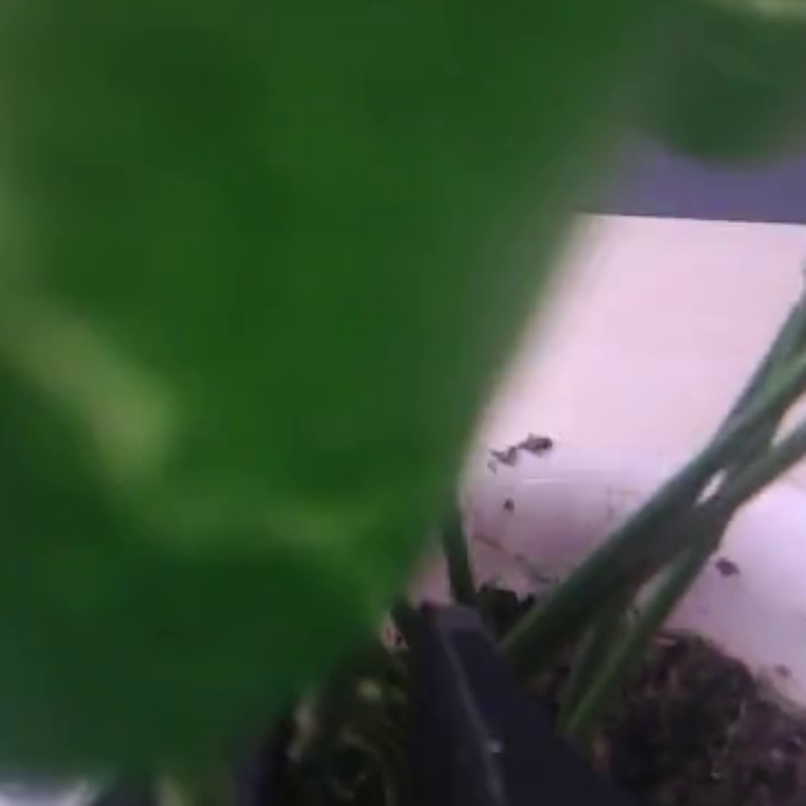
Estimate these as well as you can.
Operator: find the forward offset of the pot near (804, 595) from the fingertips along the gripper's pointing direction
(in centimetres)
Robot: 4.5 centimetres
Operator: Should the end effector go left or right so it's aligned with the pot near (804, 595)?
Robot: Right
